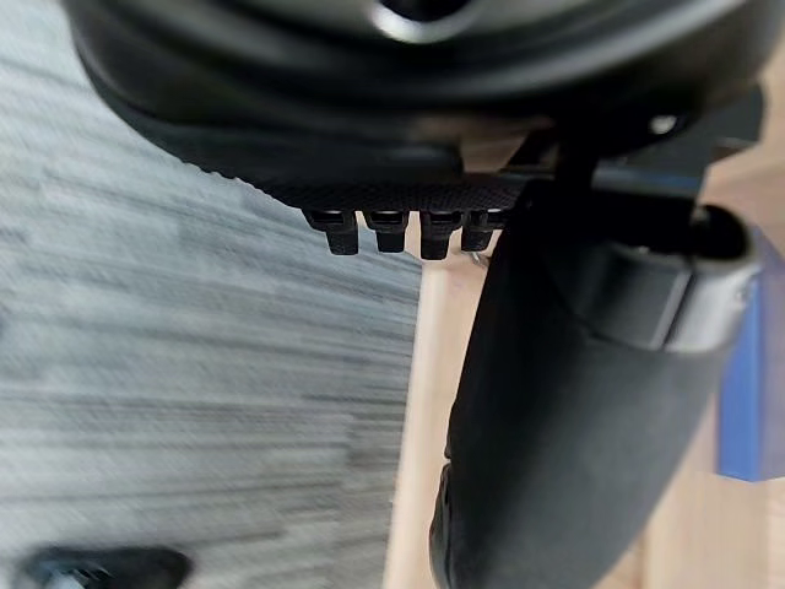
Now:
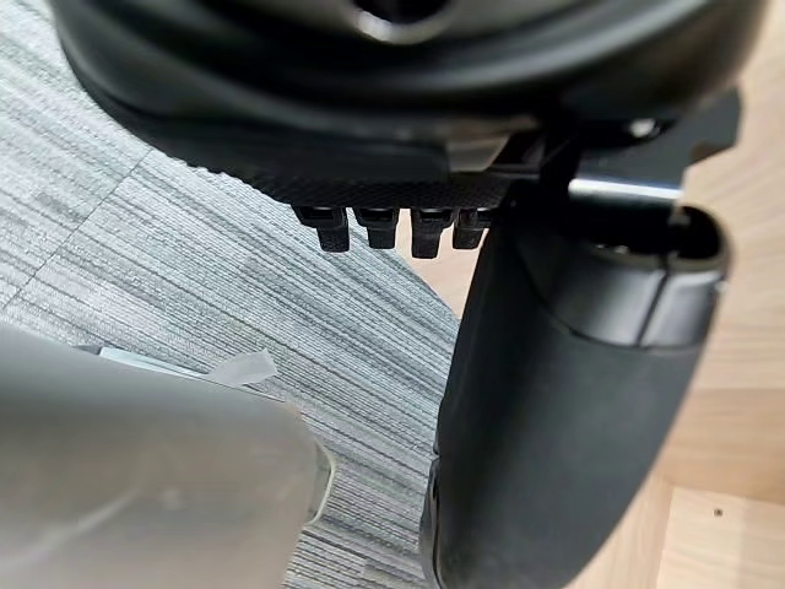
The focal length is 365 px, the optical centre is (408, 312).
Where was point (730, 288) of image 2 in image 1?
hidden
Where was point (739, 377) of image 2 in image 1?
hidden
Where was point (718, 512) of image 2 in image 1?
hidden
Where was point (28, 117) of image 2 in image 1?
out of view
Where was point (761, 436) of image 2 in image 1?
hidden
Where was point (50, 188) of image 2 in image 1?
out of view
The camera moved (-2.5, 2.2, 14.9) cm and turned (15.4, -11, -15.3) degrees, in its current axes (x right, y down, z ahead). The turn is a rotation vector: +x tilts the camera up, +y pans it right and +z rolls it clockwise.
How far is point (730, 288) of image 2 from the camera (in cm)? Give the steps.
Same point in image 1: hidden, so can't triangulate
Depth ~ 27.5 cm
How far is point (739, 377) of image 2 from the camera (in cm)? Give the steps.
Same point in image 1: hidden, so can't triangulate
Depth ~ 33.0 cm
